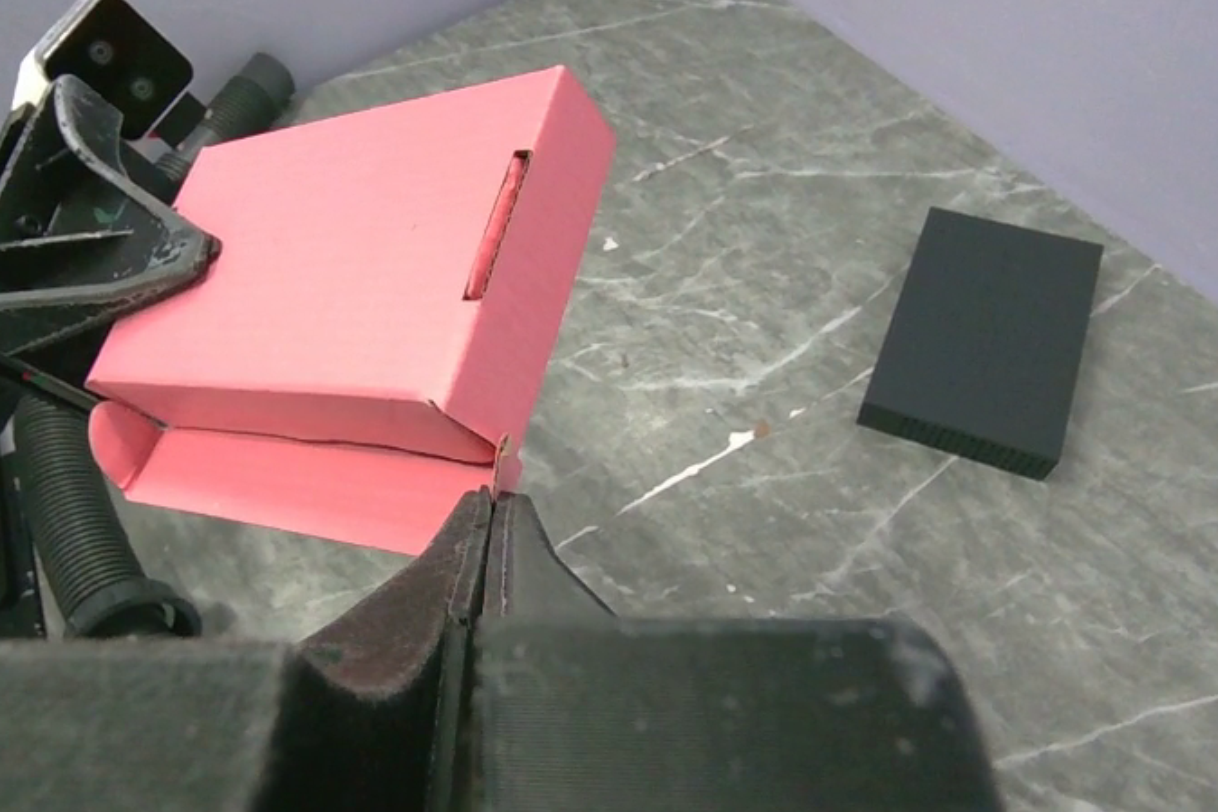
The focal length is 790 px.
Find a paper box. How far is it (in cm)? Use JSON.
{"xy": [320, 387], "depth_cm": 15.6}
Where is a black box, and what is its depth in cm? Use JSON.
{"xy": [969, 393], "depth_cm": 43.0}
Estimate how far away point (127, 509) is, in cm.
50.3
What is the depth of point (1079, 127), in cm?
49.6
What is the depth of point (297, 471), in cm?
18.2
